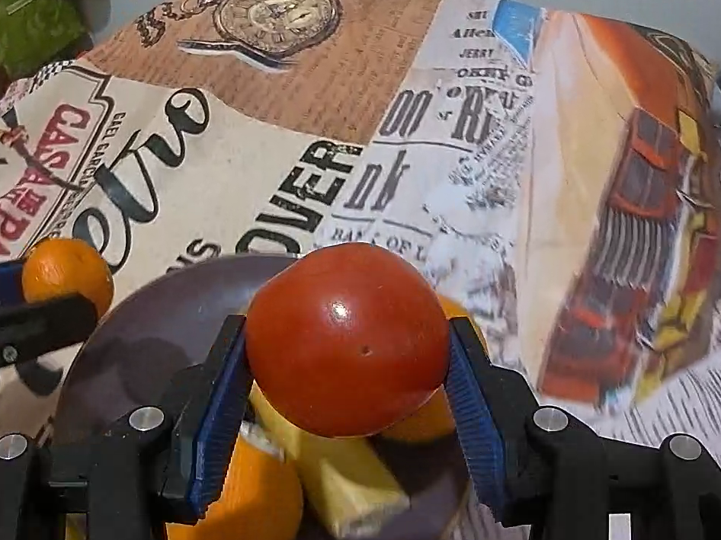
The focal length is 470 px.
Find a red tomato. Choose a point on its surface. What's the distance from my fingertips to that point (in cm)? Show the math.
Where the fingertips would meet: pixel (348, 345), depth ≈ 12.9 cm
Red tomato: pixel (347, 334), depth ≈ 10.0 cm
Forward = object depth - fingertip depth = 10.0 - 12.9 = -2.9 cm
Right of the fingertips ≈ 0.0 cm
Down from the fingertips ≈ -1.1 cm
Straight-line distance = √(forward² + right² + down²) = √((-2.9)² + 0.0² + (-1.1)²) = 3.1 cm
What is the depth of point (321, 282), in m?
0.11
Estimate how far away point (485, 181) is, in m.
0.30
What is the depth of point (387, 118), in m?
0.37
